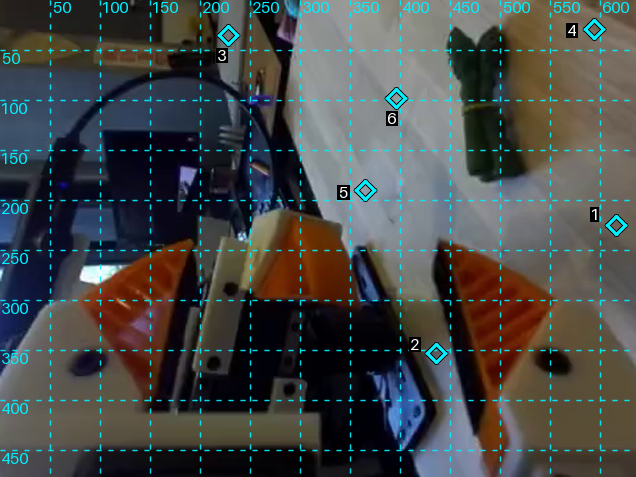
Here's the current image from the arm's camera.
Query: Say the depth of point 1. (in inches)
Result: I'd say 9.2 inches.
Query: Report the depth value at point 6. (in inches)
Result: Estimated at 17.7 inches.
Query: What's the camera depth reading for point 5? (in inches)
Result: It's roughly 20.6 inches from the lens.
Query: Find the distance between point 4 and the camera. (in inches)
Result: I'd say 9.5 inches.
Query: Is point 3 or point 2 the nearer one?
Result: Point 2.
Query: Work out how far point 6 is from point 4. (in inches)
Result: Estimated: 8.7 inches.
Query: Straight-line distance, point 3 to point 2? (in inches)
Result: My estimate is 89.4 inches.
